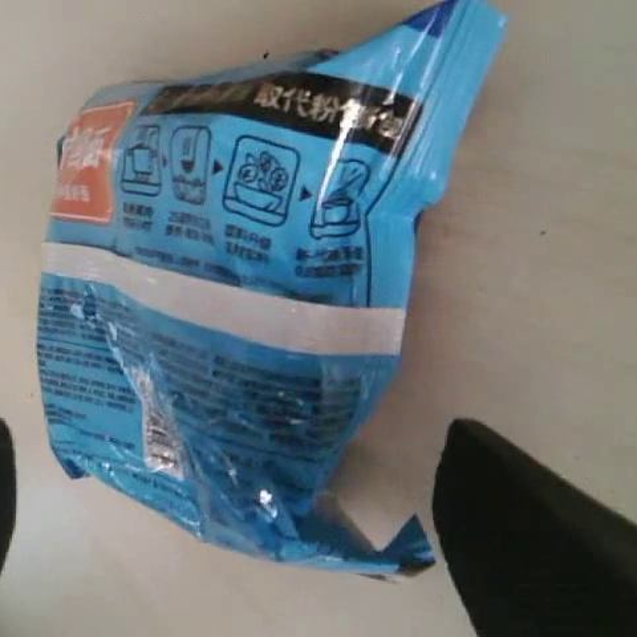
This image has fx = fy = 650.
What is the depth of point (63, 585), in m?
0.334
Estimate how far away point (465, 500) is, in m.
0.107
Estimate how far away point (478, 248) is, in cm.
14.8
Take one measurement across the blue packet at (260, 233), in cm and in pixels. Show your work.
Actual size ≈ 11.4 cm
Opposite edges: (219, 544), (284, 60)
Apparent size = √((284 - 219)² + (544 - 60)²) = 488 px
